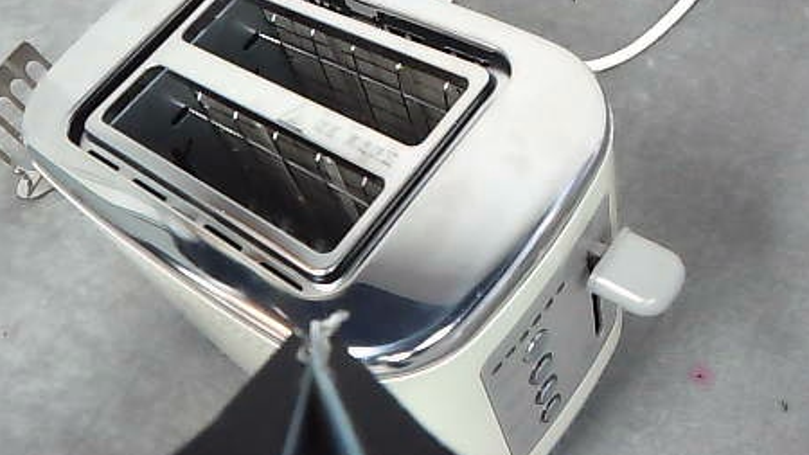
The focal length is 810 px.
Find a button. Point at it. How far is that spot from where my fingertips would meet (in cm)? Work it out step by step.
Where the fingertips would meet: at (326, 348), depth ≈ 13.4 cm
Button: at (635, 272), depth ≈ 29.3 cm
Ahead = object depth − fingertip depth = 29.3 − 13.4 = 15.9 cm
Right of the fingertips ≈ 11.1 cm
Down from the fingertips ≈ 0.3 cm
Total distance = √(ahead² + right² + down²) = √(15.9² + 11.1² + 0.3²) = 19.4 cm
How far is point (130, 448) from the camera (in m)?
0.472
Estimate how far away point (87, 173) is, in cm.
33.8
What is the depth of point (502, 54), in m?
0.307
